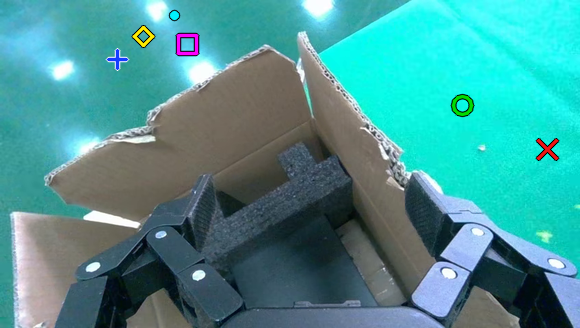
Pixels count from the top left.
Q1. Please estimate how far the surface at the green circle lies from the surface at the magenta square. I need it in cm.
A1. Approximately 44.4 centimeters

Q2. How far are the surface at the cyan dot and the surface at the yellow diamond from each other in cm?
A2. Approximately 6.9 centimeters

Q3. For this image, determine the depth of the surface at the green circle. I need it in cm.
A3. Approximately 38.7 centimeters

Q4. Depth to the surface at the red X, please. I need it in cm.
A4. Approximately 35.3 centimeters

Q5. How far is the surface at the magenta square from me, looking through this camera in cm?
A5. Approximately 51.5 centimeters

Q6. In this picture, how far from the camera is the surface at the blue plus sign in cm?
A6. Approximately 53.2 centimeters

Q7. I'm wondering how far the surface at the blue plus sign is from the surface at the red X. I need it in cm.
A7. Approximately 66.8 centimeters

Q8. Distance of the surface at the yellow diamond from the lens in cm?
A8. Approximately 53.8 centimeters

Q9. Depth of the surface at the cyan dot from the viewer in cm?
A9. Approximately 54.0 centimeters

